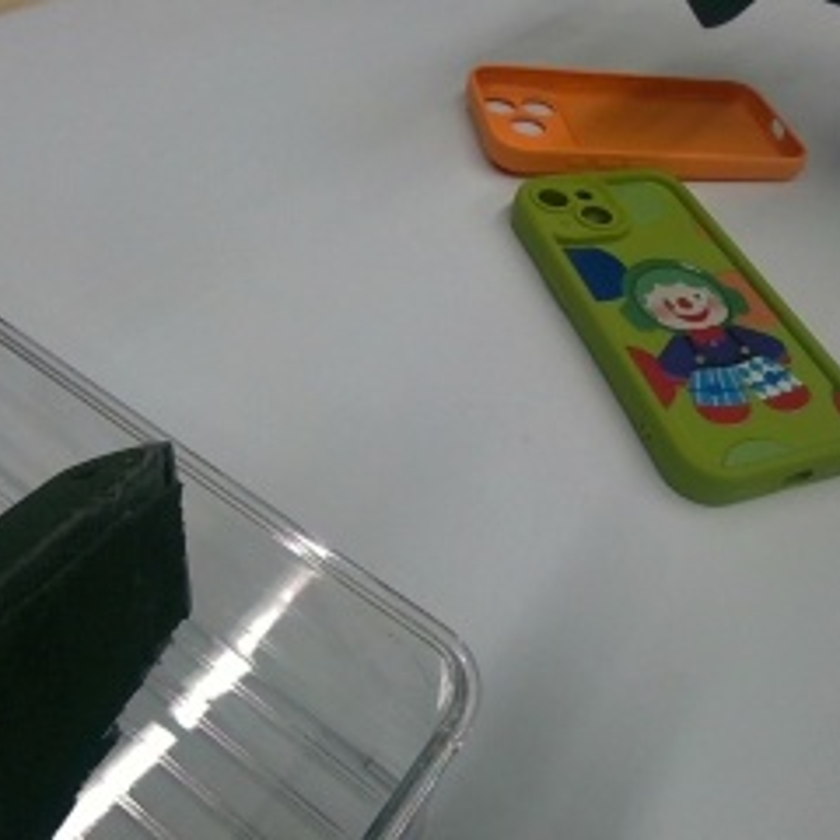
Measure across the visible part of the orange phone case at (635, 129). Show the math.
Physical size: about 15.8 cm
Edge pixels: (471, 117), (800, 141)
Size in the image = sqrt((800 - 471)^2 + (141 - 117)^2) = 330 px
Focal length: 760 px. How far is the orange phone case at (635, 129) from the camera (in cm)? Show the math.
Distance from the camera = focal length * physical size / size in the image = 760 * 15.8 / 330 = 36.4 cm
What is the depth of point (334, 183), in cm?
30.0
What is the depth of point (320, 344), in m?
0.245
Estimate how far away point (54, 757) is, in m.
0.064
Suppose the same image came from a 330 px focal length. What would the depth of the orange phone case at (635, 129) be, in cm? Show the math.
Distance from the camera = focal length * physical size / size in the image = 330 * 15.8 / 330 = 15.8 cm
